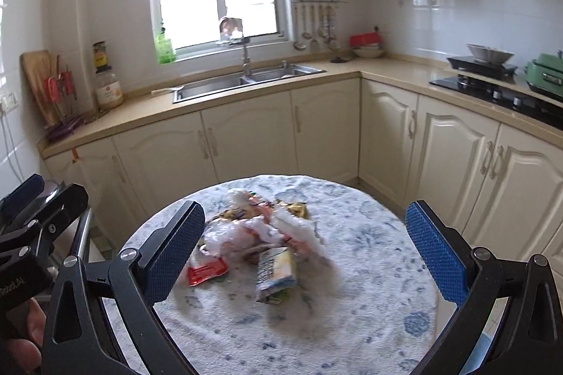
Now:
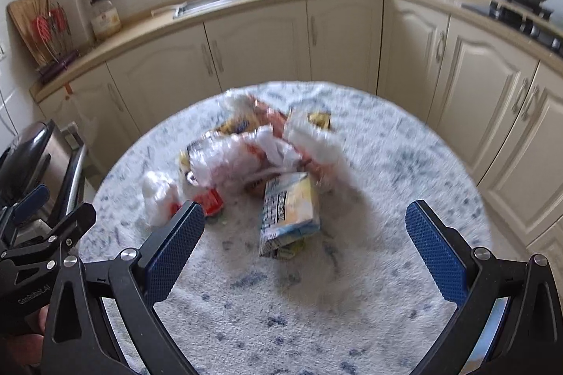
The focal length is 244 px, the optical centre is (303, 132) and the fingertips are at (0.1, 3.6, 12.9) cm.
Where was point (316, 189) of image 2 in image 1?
[294, 257]
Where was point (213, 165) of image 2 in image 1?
[221, 241]
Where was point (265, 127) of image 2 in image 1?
[258, 216]
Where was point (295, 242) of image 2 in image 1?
[280, 292]
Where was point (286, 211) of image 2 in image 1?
[274, 271]
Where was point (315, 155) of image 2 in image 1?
[293, 235]
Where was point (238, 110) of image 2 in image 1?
[237, 202]
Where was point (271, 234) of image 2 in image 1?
[264, 286]
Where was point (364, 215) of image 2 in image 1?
[331, 275]
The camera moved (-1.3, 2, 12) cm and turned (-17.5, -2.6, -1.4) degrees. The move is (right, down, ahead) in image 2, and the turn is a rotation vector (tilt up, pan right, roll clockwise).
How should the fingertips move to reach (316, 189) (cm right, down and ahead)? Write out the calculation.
In image 1: (294, 257)
Lens distortion: too large to triangulate
Estimated depth ~ 23.4 cm
Right of the camera = (x - centre x) * depth / focal length = (316 - 303) * 23.4 / 244 = 1.2 cm
Down from the camera = (y - centre y) * depth / focal length = (189 - 132) * 23.4 / 244 = 5.5 cm
Offset = (right, down, depth) - fingertips = (1.2, 5.5, 23.4) - (0.1, 3.6, 12.9) = (1.1, 1.9, 10.5) cm
If I closed now, would that point be between the fingertips? no
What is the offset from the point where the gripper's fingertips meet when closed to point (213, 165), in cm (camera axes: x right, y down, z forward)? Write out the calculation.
In image 1: (221, 241)
Lens distortion: too large to triangulate
Estimated depth ~ 25.3 cm
Right of the camera ~ -9.8 cm
Down from the camera ~ 3.6 cm
Offset = (right, down, depth) - fingertips = (-9.8, 3.6, 25.3) - (0.1, 3.6, 12.9) = (-9.9, 0.0, 12.4) cm
If I closed now, would that point be between the fingertips? no
